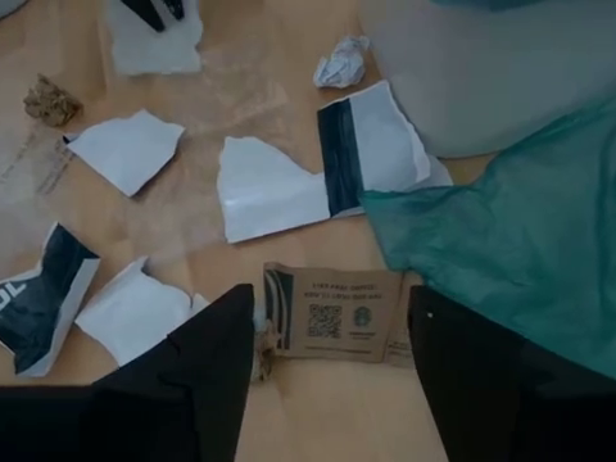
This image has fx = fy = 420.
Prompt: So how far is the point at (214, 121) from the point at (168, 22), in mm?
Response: around 133 mm

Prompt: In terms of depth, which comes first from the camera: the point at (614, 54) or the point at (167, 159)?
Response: the point at (614, 54)

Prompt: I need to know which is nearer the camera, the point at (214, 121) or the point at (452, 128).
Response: the point at (452, 128)

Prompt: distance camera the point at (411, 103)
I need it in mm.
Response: around 300 mm

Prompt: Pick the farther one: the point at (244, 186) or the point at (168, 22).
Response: the point at (168, 22)

